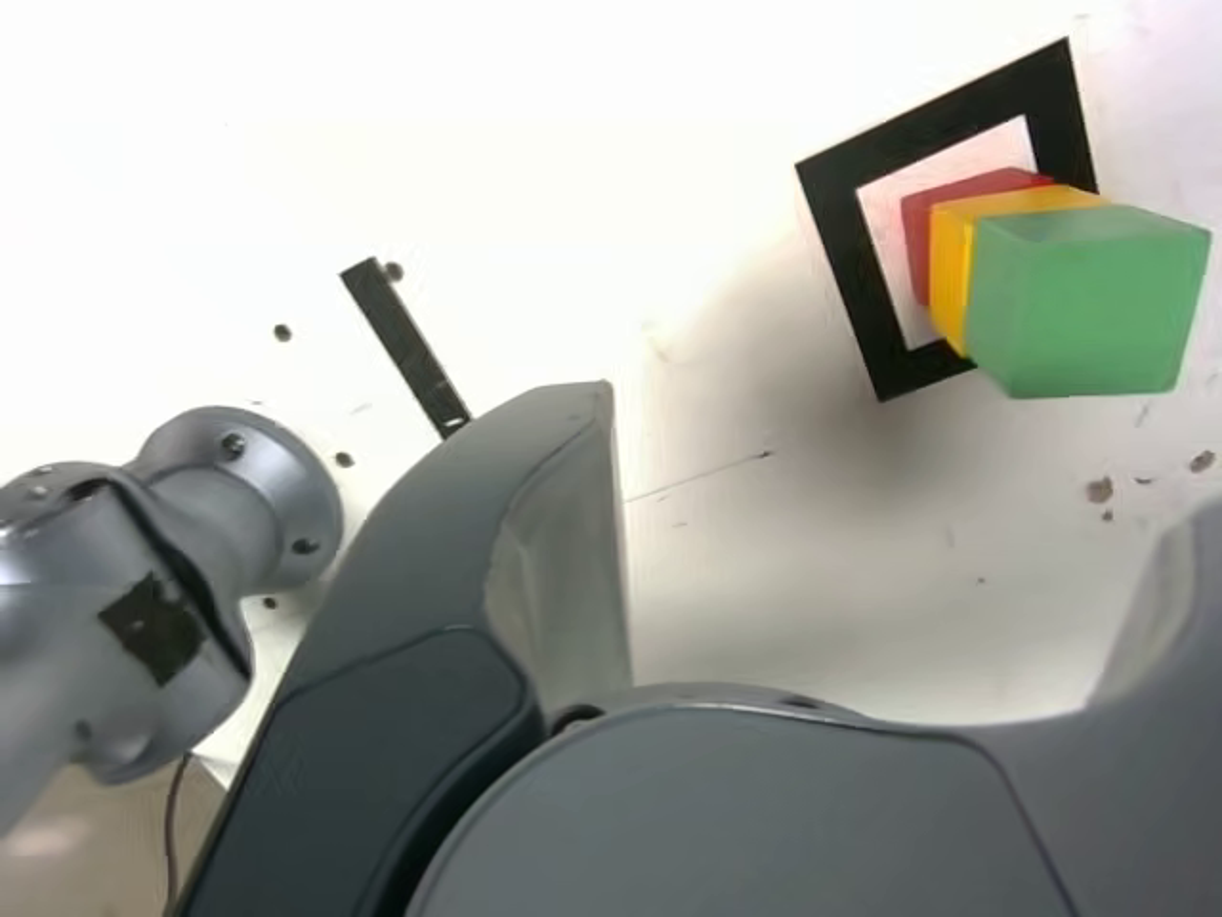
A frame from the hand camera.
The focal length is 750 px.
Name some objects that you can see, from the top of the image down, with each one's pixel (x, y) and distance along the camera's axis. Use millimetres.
1. red cube: [915, 209]; 279 mm
2. yellow cube: [951, 222]; 231 mm
3. green cube: [1100, 300]; 180 mm

